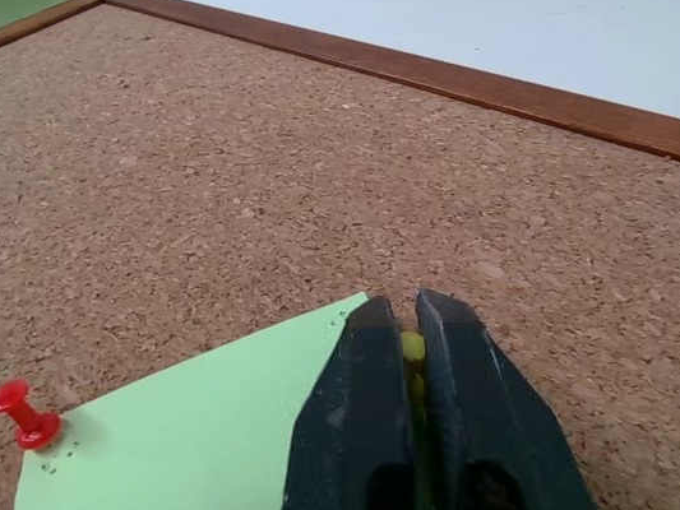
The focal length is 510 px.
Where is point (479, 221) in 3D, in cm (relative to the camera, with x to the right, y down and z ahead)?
(3.5, -0.9, 12.7)

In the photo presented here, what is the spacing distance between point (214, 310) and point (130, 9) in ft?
0.72

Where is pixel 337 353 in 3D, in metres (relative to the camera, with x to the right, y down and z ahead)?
(0.000, 0.016, 0.082)

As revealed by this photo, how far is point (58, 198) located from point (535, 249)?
0.454 feet

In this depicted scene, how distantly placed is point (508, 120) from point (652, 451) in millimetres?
105

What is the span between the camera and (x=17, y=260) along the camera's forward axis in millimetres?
137

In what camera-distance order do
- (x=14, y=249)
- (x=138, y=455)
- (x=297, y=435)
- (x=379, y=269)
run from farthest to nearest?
(x=14, y=249) > (x=379, y=269) > (x=138, y=455) > (x=297, y=435)

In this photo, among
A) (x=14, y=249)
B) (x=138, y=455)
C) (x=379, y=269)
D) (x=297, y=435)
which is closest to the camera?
(x=297, y=435)

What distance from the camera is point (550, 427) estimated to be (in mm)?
65

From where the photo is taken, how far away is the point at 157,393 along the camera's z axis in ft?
0.34

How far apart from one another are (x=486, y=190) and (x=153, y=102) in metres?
0.13

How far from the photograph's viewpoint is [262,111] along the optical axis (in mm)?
177

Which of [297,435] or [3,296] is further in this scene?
[3,296]

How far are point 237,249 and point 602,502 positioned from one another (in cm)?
9.5

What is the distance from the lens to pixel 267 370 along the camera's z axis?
0.341 feet

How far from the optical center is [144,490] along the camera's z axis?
0.295ft

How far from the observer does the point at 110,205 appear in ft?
0.49

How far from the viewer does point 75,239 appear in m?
0.14

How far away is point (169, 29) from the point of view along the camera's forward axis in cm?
23.9

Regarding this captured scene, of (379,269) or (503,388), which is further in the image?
(379,269)

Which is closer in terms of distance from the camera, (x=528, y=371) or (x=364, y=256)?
(x=528, y=371)

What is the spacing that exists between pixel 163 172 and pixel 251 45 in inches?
3.49

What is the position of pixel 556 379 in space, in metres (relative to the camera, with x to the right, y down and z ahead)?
(0.042, 0.024, 0.095)
